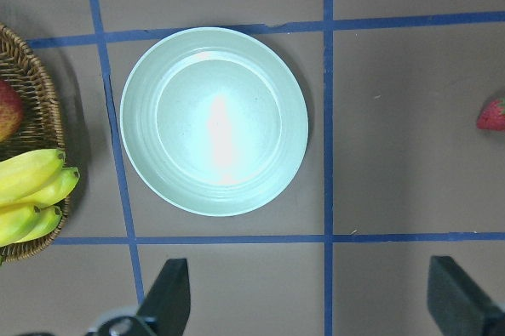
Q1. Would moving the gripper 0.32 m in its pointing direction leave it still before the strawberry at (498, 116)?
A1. no

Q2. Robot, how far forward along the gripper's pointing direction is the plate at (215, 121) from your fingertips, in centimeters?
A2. roughly 28.1 cm

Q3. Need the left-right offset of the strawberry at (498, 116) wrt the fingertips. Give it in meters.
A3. right by 0.199 m

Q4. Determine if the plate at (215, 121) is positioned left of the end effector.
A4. yes

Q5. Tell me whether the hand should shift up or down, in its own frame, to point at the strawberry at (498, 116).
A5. up

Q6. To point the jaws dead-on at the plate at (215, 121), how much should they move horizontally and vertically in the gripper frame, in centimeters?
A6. left by 8.7 cm; up by 3.3 cm

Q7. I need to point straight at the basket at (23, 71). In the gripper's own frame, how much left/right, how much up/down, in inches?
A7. left by 11.5 in; up by 3.4 in

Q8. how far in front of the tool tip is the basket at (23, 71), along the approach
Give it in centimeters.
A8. roughly 28.1 cm

